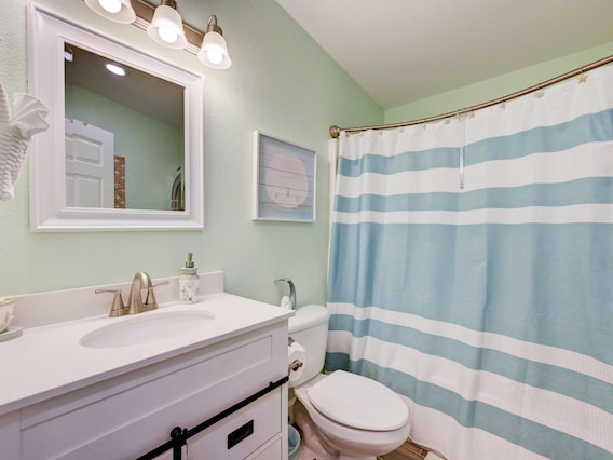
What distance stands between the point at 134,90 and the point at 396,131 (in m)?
1.34

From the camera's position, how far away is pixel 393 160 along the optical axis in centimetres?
163

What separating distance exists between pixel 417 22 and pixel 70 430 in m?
2.05

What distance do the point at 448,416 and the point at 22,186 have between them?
1955mm

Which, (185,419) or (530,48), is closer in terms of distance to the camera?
(185,419)

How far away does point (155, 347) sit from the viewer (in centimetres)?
67

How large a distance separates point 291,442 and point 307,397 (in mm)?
201

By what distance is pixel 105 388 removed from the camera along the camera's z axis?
1.90ft

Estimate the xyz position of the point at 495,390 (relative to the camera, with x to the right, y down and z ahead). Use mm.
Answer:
(882, 742, 1198)

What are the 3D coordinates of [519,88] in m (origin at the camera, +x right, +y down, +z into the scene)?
(1.38, -0.91, 1.65)

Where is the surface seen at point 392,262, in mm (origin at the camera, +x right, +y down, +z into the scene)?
(522, 197, 1589)

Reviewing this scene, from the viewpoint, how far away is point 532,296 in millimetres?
1116

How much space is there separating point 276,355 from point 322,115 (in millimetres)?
1463

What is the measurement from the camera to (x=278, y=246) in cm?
153

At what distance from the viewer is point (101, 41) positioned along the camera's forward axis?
0.94 metres

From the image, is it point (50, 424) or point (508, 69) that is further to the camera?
point (508, 69)

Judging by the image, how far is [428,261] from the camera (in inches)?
57.1

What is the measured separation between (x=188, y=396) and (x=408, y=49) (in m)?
2.02

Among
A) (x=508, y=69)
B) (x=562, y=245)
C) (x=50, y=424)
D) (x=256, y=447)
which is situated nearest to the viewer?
(x=50, y=424)

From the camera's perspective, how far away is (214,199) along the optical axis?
1.24 meters

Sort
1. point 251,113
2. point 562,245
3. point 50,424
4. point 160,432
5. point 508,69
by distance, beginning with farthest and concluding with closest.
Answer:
1. point 508,69
2. point 251,113
3. point 562,245
4. point 160,432
5. point 50,424

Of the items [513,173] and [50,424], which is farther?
[513,173]

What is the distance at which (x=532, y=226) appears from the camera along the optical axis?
3.69 feet
